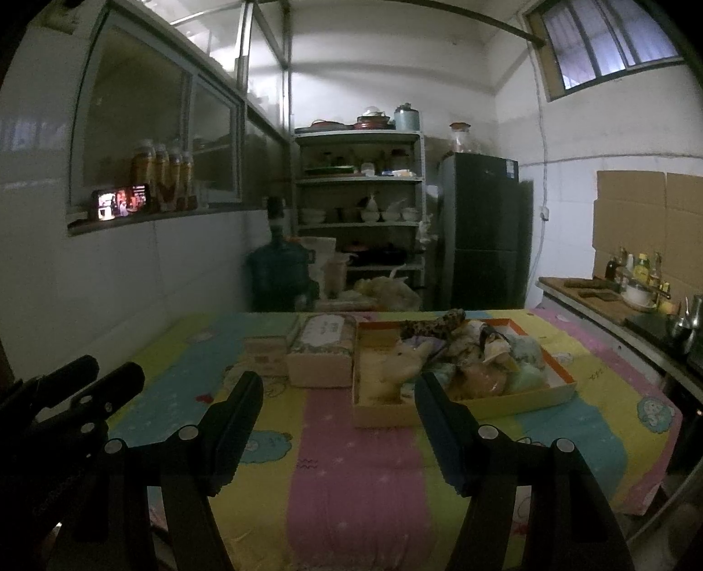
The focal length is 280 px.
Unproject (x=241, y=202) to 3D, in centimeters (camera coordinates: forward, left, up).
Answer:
(127.2, 53.8, 41.5)

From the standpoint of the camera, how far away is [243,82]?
1.126 m

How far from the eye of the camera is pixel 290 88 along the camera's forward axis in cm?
211.6

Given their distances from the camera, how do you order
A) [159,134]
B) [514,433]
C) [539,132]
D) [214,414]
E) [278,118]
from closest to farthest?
[214,414] < [514,433] < [159,134] < [539,132] < [278,118]

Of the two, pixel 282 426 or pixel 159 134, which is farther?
pixel 159 134

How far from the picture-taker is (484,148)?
2.239 meters

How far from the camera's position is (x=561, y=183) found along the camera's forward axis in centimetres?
147.4

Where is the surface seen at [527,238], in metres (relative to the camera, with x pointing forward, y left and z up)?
(1.975, -1.456, 0.404)

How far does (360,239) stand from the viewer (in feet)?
7.639

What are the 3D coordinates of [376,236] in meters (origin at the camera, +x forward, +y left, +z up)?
(2.324, -0.208, 0.414)

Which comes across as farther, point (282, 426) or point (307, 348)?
point (307, 348)

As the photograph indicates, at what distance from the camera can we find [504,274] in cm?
200.1

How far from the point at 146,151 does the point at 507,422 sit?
833 mm

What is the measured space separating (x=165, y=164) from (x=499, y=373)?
0.807 metres

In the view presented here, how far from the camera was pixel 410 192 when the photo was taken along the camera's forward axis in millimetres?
2255

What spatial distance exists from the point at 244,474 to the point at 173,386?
8.61 inches

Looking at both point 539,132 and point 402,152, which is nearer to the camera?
point 539,132

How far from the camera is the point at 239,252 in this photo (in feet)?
3.539

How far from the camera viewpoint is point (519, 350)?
344mm

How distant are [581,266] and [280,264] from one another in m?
1.826

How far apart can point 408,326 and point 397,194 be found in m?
2.042

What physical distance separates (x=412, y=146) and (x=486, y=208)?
87.3 centimetres

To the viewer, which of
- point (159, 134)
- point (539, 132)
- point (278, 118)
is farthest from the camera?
point (278, 118)
